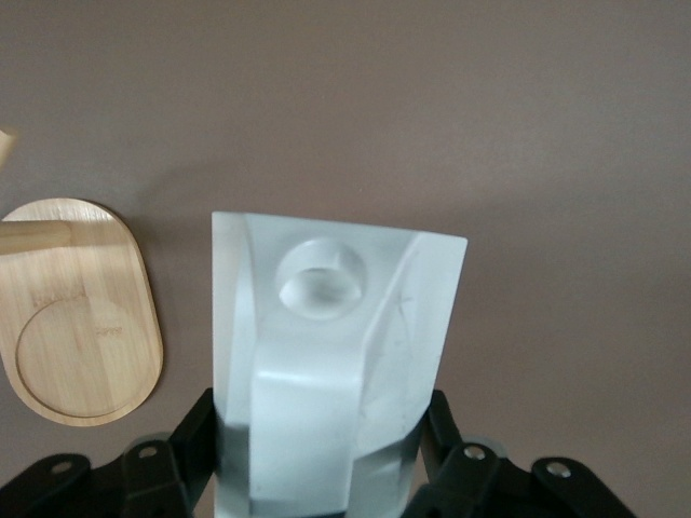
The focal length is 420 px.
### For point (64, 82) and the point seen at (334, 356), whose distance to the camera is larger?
point (64, 82)

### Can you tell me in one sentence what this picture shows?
A pale, glossy piece with a round dimple sits between black gripper parts, with a light wooden piece with a rounded end and a circular recess off to the left.

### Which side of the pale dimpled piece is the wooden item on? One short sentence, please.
The wooden item is to the left of the pale dimpled piece.

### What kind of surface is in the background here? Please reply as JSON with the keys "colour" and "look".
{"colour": "brownish grey", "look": "plain and smooth"}

